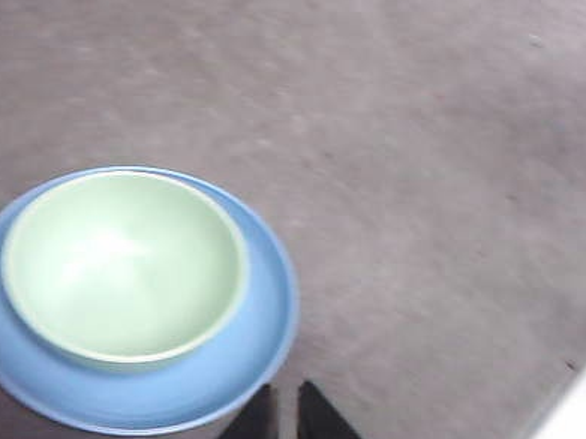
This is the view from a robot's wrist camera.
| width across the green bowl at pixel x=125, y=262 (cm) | 14.5 |
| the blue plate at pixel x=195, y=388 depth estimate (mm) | 412 |
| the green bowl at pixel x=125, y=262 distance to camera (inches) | 18.0 |
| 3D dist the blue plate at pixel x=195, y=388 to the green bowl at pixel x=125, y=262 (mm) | 102 |
